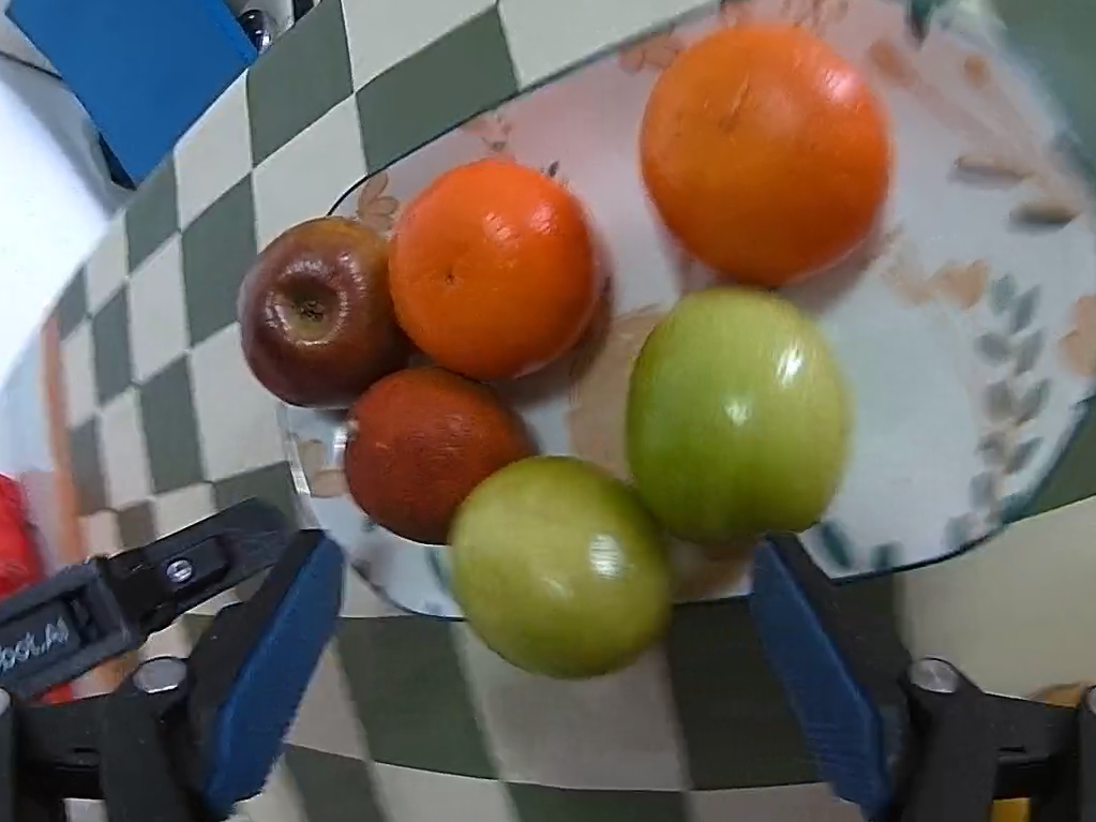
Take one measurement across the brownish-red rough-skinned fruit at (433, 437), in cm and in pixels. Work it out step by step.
Real span: about 5.1 cm
Edge pixels: (361, 509), (484, 388)
Span in the image = sqrt((484 - 361)^2 + (509 - 388)^2) = 173 px
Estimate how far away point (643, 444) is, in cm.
14.6
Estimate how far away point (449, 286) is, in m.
0.175
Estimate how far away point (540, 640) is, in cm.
14.3
